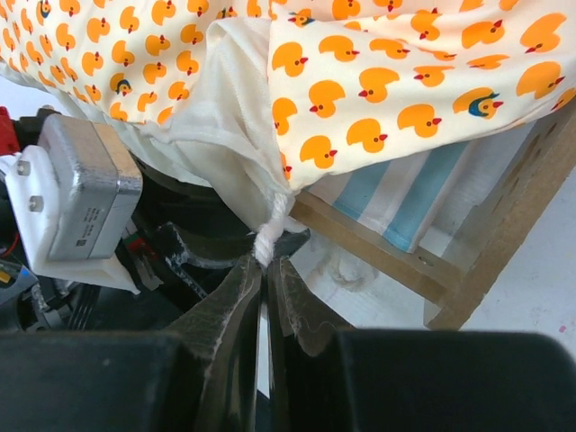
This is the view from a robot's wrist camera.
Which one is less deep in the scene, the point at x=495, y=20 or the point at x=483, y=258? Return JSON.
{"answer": "point at x=495, y=20"}

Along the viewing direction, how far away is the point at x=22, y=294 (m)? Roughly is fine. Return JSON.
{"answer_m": 0.21}

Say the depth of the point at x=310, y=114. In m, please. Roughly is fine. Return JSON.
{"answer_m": 0.17}

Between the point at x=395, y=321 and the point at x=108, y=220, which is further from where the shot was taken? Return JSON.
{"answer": "point at x=395, y=321"}

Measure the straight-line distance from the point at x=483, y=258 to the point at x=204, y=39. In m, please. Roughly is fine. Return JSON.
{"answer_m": 0.21}

